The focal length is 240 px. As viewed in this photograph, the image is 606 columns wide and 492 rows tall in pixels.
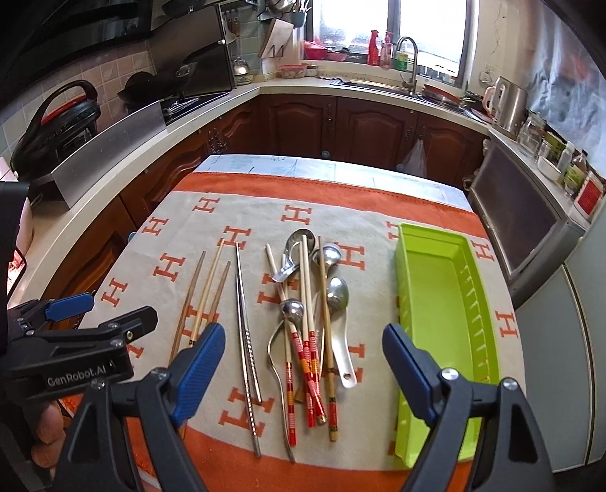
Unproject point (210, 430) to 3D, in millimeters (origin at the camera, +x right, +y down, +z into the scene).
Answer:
(-96, 185, 171)

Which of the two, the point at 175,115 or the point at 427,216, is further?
the point at 175,115

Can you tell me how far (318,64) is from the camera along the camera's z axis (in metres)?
1.15

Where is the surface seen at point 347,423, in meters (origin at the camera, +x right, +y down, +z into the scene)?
(0.044, 0.175, 0.182)

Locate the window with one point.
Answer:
[393, 27]

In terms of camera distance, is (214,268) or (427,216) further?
(427,216)

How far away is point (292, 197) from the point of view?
42.4cm

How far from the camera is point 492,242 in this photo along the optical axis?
2.302 ft

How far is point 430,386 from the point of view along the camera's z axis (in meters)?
0.07

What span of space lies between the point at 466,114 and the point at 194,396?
1.37 meters

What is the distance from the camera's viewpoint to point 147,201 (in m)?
0.48

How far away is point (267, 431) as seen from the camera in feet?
0.58

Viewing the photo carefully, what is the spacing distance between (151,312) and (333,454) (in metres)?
0.21

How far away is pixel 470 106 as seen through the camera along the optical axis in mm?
928

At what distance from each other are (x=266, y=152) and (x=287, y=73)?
19.74 inches

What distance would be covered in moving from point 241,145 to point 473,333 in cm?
97.9

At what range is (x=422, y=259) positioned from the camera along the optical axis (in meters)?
0.32

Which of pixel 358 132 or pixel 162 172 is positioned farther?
pixel 358 132
